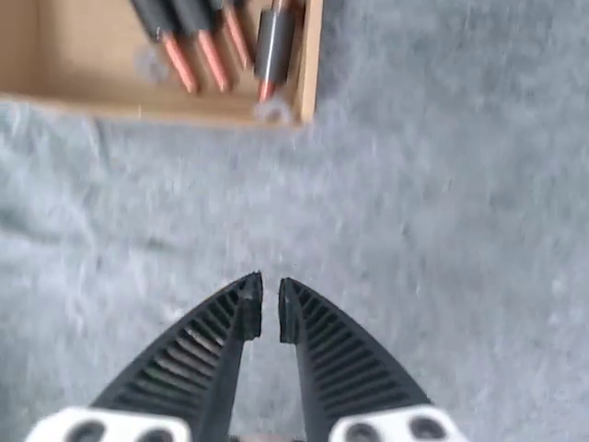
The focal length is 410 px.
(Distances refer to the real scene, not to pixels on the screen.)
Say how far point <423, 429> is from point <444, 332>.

202 mm.

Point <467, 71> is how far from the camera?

235 mm.

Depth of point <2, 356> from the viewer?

267 mm.

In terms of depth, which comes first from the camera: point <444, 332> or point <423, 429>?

Point <423, 429>.

